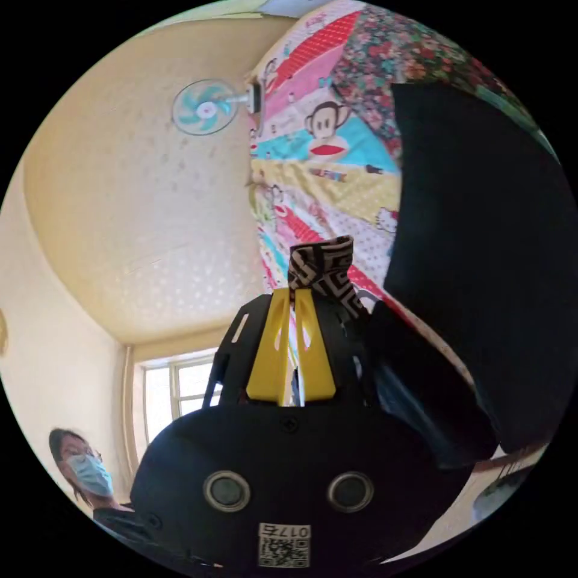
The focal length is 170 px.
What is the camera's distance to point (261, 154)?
2.146 ft

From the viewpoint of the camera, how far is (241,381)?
6.2 centimetres

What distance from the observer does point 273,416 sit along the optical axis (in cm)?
4.7

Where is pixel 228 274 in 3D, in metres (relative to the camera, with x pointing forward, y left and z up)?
(1.440, 0.551, 0.186)

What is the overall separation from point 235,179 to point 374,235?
40.01 inches

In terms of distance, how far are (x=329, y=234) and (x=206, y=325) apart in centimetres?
189.1

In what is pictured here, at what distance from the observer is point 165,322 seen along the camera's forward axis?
157.4 cm

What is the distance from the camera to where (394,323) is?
0.797 ft

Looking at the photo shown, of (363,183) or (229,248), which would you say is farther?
(229,248)

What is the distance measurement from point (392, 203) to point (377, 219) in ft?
0.137

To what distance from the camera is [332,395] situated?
0.058 metres

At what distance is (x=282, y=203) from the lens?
2.081 feet

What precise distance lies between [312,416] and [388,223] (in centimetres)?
26.8

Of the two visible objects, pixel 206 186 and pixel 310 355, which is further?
pixel 206 186

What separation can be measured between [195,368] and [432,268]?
94.73 inches

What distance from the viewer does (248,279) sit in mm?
1563

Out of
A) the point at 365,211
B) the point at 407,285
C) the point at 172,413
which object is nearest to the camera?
the point at 407,285

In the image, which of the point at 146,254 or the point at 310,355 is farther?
the point at 146,254

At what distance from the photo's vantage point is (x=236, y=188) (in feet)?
3.055

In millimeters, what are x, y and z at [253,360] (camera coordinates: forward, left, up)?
(71, 17, -29)

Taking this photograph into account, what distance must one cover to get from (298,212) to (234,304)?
1445mm

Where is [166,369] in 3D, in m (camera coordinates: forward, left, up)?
(1.807, 1.689, -1.009)

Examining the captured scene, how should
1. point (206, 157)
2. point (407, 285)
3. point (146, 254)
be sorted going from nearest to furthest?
point (407, 285)
point (206, 157)
point (146, 254)
